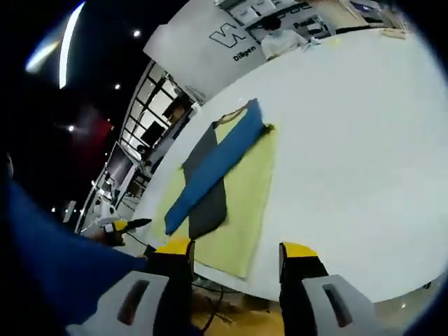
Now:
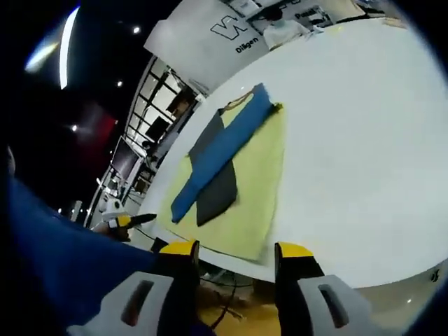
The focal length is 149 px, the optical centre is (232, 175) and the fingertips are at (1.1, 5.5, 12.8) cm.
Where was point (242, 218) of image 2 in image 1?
[231, 237]
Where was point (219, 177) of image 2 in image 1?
[211, 193]
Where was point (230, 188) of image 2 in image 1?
[221, 207]
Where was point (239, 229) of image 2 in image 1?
[228, 248]
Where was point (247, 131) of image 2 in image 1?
[239, 151]
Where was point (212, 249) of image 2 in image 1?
[204, 263]
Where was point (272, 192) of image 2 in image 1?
[260, 215]
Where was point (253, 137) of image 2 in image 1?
[244, 157]
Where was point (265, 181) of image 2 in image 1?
[254, 202]
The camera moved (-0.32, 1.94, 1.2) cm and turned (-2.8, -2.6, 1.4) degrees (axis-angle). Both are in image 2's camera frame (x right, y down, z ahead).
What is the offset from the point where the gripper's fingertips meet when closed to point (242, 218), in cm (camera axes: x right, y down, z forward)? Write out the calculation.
Same point in image 1: (231, 237)
Lens distortion: too large to triangulate
Depth by eye: about 17.0 cm
Right of the camera: about 1.1 cm
Down from the camera: about 5.1 cm
Offset = (right, down, depth) - fingertips = (1.1, 5.1, 17.0) - (1.1, 5.5, 12.8) = (0.0, -0.4, 4.2) cm
Would closing now pinch that exact spot? no
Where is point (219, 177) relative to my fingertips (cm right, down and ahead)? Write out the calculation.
Same point in image 1: (211, 193)
Lens distortion: small
Corrected for the turn = (211, 193) rotated by (2.8, 2.6, -1.4) degrees = (218, 186)
Disparity in y = 186 - 177 = 9 px, too small to triangulate
Depth by eye: about 25.8 cm
Right of the camera = (x - centre x) * depth / focal length = (219 - 232) * 25.8 / 149 = -2.3 cm
Down from the camera = (y - centre y) * depth / focal length = (177 - 175) * 25.8 / 149 = 0.3 cm
Offset = (right, down, depth) - fingertips = (-2.3, 0.3, 25.8) - (1.1, 5.5, 12.8) = (-3.4, -5.2, 13.0) cm
Would closing now pinch that exact spot? no
